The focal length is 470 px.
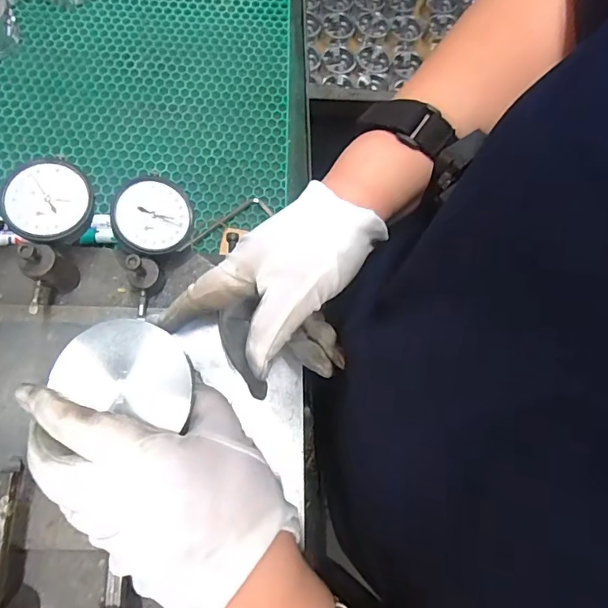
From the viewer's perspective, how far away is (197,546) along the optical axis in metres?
0.220

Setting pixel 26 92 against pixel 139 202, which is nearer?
pixel 139 202

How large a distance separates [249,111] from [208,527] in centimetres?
43.2

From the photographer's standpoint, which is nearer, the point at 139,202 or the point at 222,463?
the point at 222,463

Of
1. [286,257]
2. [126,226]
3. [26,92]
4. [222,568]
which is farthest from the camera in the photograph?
[26,92]

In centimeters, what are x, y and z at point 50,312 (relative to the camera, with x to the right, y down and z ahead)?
(-17.3, 0.6, 30.5)

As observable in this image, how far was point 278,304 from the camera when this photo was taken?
0.819 feet

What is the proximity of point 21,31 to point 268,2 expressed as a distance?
304mm

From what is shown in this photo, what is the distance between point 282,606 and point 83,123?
477mm

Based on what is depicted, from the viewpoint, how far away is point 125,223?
0.292 metres

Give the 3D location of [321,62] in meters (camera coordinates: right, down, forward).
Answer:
(0.045, -0.603, 1.114)

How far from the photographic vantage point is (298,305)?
9.76 inches

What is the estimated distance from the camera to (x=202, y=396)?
0.894 ft

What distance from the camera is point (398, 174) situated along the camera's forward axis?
0.262 metres

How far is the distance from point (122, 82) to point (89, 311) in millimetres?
323

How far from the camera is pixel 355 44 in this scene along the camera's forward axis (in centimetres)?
116.5

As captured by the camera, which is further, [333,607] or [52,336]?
[52,336]

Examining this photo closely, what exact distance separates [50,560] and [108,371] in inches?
5.04

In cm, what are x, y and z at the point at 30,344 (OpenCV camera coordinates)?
(-18.3, 2.7, 29.9)

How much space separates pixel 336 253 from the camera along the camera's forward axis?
0.816 ft

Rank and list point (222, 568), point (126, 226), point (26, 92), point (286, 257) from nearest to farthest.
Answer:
point (222, 568) < point (286, 257) < point (126, 226) < point (26, 92)

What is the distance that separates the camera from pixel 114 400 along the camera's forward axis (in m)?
0.252

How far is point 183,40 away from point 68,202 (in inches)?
13.92
